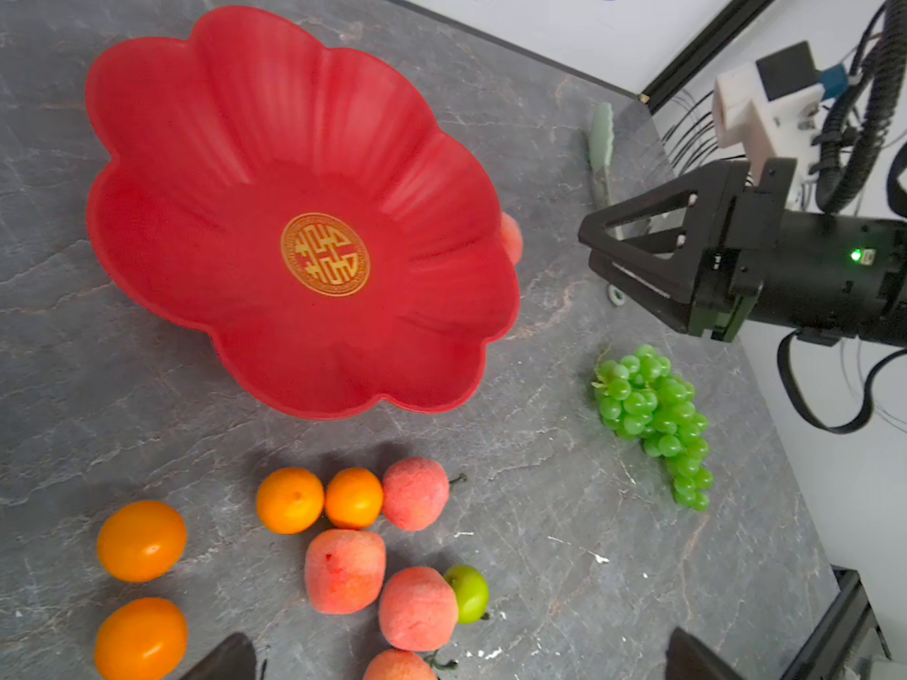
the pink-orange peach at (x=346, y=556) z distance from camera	22.2 centimeters
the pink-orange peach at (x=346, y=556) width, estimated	4.0 centimeters
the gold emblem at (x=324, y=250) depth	30.2 centimeters
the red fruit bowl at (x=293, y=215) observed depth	29.7 centimeters
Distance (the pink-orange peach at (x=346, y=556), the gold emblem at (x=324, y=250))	19.1 centimeters
